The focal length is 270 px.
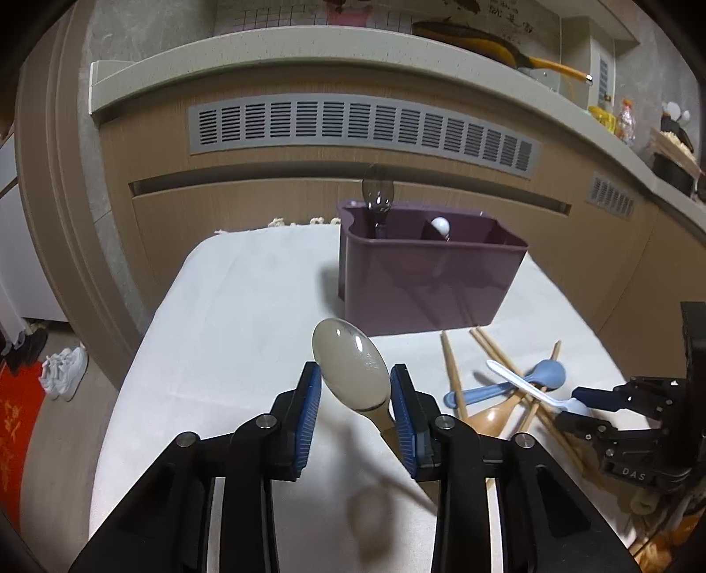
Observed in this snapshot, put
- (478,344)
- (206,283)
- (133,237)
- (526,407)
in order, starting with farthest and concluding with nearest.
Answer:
(133,237), (206,283), (478,344), (526,407)

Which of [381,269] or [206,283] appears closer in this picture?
[381,269]

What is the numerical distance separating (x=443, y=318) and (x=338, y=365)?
171mm

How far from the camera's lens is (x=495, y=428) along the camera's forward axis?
17.8 cm

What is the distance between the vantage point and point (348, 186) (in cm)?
39.4

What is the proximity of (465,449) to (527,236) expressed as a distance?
21.81 inches

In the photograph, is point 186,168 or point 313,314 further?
point 186,168

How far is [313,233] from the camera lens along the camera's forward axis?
0.412m

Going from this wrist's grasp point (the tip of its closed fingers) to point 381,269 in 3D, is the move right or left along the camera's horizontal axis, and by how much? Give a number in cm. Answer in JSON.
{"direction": "right", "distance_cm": 2.2}

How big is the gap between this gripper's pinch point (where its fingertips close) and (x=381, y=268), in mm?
101

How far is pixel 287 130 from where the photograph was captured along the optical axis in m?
0.325

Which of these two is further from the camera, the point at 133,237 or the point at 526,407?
the point at 133,237

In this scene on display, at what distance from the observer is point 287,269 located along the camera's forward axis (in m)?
0.338

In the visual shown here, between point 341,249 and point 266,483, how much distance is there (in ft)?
0.743

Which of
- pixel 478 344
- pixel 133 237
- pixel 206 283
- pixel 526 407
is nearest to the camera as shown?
pixel 526 407

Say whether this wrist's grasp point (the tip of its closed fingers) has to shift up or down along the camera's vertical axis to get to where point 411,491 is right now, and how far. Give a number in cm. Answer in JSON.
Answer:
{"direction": "down", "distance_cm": 9.7}

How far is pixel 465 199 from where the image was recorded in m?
0.419

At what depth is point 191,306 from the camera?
0.270 meters

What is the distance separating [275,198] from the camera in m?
0.392

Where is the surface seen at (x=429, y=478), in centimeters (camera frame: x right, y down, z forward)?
(2.2, 5.2, 6.3)

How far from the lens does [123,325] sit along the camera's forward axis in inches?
15.53

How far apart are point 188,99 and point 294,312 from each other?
35.7 cm

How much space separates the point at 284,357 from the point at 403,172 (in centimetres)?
32.8

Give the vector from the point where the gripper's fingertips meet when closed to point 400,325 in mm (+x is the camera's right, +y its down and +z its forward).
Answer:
(45, -8, 127)

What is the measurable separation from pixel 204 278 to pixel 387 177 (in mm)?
251

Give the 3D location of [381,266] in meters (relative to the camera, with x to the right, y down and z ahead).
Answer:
(0.022, -0.024, 0.209)

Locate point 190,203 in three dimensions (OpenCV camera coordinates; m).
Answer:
(-0.269, -0.154, 0.371)
